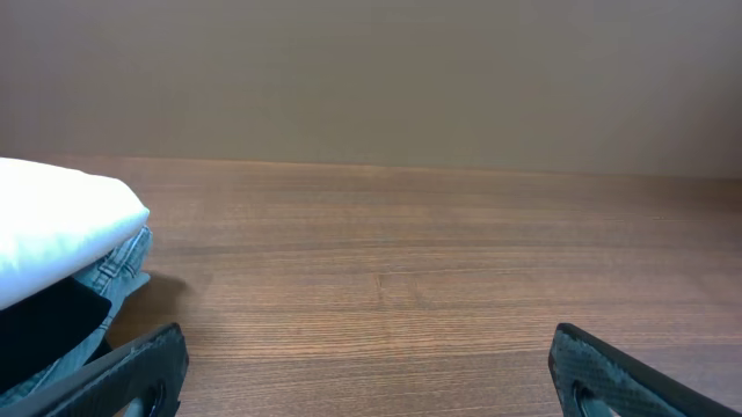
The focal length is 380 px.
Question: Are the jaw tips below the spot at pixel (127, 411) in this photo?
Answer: no

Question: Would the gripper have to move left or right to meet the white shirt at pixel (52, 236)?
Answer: left

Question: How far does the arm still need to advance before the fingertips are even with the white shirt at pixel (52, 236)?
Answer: 104 millimetres

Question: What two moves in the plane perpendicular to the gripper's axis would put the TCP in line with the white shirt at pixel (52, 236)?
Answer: left: 173 millimetres and down: 30 millimetres

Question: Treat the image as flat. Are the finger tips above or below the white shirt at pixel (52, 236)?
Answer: below

